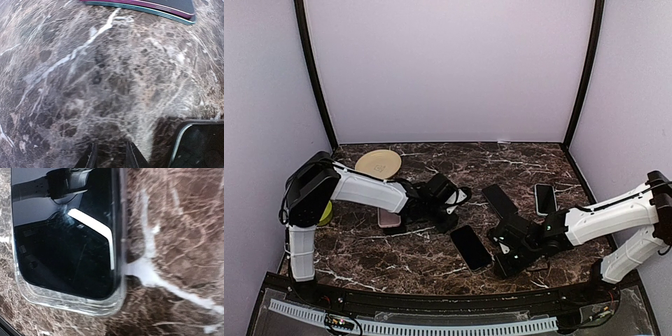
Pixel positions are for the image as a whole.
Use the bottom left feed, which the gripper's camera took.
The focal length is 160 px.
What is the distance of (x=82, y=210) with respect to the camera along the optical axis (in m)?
0.08

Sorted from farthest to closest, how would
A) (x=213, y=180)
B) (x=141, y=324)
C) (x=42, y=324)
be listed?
(x=42, y=324)
(x=141, y=324)
(x=213, y=180)

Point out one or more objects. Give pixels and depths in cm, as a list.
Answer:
- worktop (183, 240): 8.0 cm

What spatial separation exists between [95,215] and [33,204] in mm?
38

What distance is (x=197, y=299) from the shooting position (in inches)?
3.23

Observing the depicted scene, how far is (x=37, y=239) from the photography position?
0.281 feet

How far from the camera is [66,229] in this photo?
81 mm

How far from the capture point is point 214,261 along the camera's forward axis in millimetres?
77

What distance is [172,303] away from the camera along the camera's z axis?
0.283 ft

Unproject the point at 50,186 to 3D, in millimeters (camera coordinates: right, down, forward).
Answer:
(-32, -35, 78)

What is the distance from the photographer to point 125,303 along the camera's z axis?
9.3 cm

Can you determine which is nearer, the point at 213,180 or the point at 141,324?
the point at 213,180

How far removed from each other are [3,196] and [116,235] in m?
0.10

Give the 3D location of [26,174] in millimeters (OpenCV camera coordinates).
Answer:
(-50, -47, 81)

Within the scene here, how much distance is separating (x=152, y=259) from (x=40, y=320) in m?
0.10

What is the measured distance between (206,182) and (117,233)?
5.6 cm

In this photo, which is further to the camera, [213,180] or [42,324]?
[42,324]

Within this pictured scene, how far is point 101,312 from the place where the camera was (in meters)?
0.10
